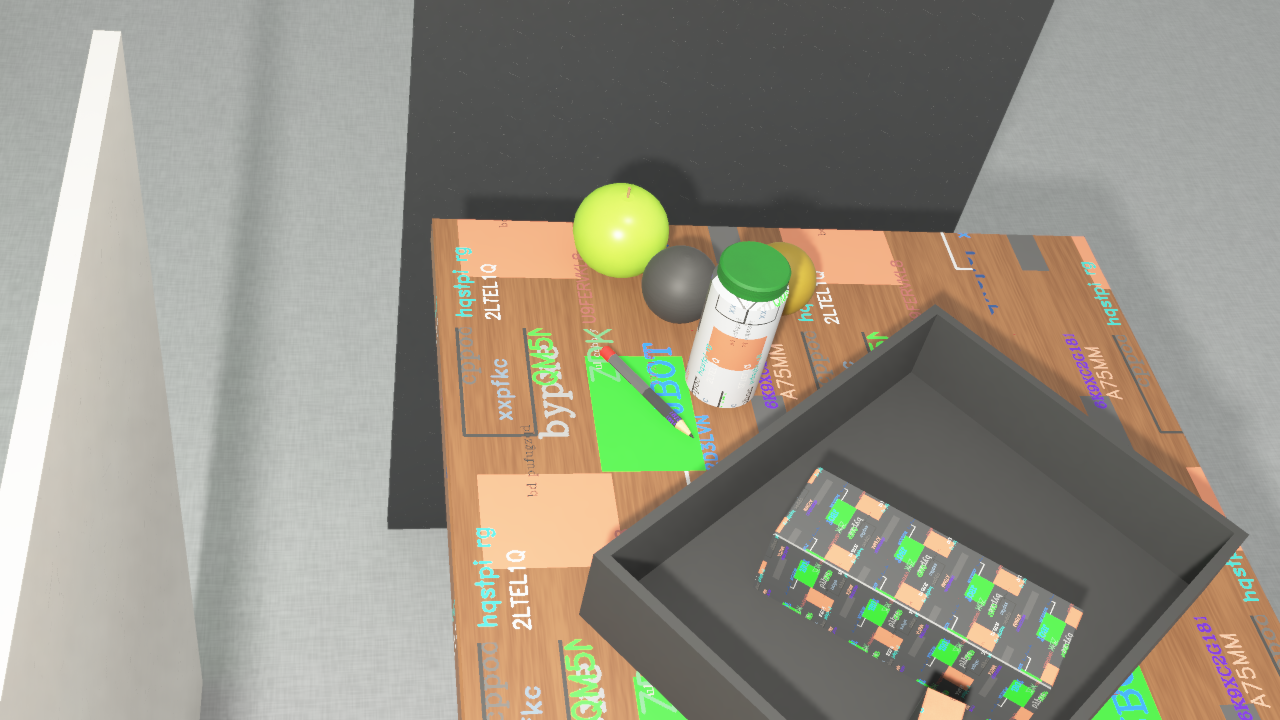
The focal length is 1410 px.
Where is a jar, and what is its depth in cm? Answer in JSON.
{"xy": [738, 324], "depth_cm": 108.0}
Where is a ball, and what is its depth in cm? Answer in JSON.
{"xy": [677, 283], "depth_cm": 116.8}
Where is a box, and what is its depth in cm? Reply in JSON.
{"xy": [918, 599], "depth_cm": 97.0}
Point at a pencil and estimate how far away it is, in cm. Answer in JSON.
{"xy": [645, 390], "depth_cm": 114.5}
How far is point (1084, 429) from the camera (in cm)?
111.1
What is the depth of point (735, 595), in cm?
103.0
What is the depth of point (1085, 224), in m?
2.748
